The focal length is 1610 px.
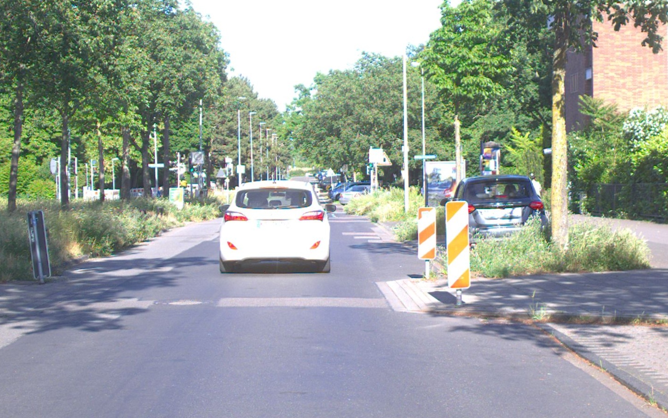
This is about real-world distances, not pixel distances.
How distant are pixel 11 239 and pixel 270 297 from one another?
869 cm

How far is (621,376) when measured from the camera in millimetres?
12739

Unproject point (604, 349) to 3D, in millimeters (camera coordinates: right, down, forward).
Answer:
(2445, 1260, 14498)

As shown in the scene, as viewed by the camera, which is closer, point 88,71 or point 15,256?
point 15,256

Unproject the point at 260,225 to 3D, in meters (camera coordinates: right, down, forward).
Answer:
(-1.15, 0.25, 24.87)

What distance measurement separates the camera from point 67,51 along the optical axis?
39.4m

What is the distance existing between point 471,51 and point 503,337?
25.9m

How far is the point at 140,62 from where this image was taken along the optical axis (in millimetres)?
41774

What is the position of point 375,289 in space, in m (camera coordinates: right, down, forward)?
(0.56, 1.07, 21.66)

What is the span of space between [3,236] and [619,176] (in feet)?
90.8

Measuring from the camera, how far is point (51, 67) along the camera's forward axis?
1692 inches

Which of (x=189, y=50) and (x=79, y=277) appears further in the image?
(x=189, y=50)

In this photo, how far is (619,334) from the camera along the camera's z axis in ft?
51.4

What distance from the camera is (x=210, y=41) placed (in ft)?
242

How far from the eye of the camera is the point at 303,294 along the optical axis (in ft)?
66.9

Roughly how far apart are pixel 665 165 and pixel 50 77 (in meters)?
17.1

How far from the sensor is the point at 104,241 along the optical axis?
34292 millimetres

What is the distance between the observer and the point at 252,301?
19561mm

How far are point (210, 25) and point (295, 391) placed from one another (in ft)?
183

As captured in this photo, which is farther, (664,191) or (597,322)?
(664,191)

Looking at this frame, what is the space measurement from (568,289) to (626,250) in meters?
4.34

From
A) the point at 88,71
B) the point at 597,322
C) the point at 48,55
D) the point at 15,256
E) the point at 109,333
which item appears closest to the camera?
the point at 109,333

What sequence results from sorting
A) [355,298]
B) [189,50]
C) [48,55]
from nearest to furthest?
[355,298] < [48,55] < [189,50]
